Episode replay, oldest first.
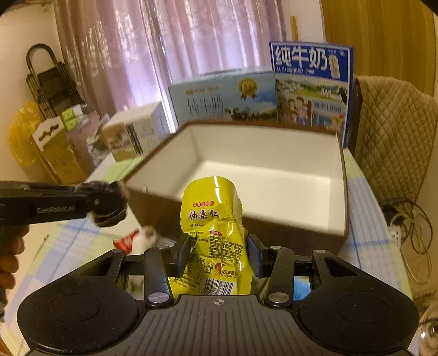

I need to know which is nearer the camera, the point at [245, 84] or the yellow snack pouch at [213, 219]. The yellow snack pouch at [213, 219].
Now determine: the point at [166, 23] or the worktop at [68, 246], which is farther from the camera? The point at [166, 23].
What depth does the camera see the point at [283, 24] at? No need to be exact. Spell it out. Thirty-six inches.
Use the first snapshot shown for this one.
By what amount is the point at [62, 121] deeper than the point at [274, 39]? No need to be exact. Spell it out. Six inches.
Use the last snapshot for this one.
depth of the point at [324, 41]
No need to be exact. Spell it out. Sixteen inches.
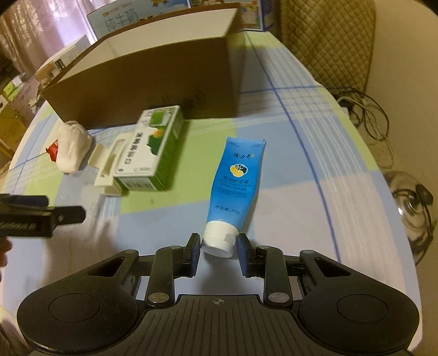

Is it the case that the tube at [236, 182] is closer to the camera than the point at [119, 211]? Yes.
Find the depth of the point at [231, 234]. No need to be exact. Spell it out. Six inches.
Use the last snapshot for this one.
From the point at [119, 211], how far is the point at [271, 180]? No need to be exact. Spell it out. Seven inches.
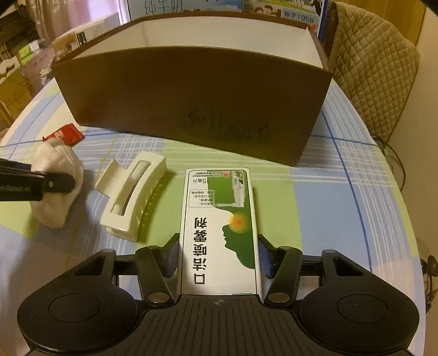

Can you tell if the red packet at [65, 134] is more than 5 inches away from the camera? Yes.
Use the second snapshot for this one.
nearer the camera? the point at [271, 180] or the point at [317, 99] The point at [271, 180].
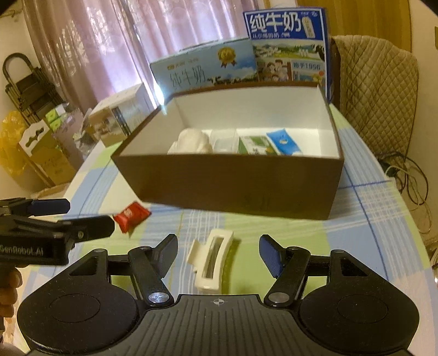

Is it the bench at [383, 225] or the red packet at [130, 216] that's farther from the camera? The red packet.
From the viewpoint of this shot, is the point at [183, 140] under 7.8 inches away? No.
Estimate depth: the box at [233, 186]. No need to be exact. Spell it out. Eleven inches.
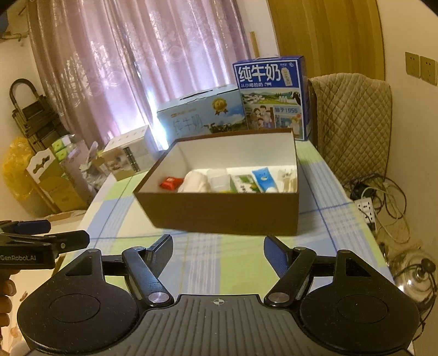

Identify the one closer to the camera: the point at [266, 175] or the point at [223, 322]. The point at [223, 322].
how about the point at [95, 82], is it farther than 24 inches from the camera Yes.
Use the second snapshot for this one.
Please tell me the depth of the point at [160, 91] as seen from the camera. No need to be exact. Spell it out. Nine inches.
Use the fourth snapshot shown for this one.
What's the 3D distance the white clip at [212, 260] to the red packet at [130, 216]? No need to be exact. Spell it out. Seven inches.
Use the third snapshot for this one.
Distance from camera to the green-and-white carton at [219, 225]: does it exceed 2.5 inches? Yes.
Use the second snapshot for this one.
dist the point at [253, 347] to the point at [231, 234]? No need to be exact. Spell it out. Four inches.
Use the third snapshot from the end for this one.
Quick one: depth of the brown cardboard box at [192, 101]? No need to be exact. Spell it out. Seven inches.
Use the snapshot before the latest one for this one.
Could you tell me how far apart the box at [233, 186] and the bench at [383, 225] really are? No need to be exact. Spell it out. Nine inches.
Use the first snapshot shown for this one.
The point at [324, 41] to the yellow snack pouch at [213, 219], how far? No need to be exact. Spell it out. Twenty-four inches.
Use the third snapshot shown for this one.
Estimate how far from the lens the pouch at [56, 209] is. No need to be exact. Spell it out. Six inches.
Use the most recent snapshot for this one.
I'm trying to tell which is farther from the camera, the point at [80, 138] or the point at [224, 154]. The point at [80, 138].
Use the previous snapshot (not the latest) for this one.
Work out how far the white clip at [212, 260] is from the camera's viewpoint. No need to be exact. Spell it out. Ten inches.
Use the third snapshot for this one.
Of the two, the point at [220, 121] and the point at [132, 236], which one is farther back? The point at [220, 121].
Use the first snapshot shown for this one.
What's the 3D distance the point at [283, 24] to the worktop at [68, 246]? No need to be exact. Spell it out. Fifty-nine inches.
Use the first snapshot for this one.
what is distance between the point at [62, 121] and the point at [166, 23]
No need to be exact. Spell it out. Forty-two inches.
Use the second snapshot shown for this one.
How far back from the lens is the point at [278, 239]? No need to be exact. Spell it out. Seven inches.
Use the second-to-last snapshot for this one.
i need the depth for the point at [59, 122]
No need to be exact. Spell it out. Forty-two inches.
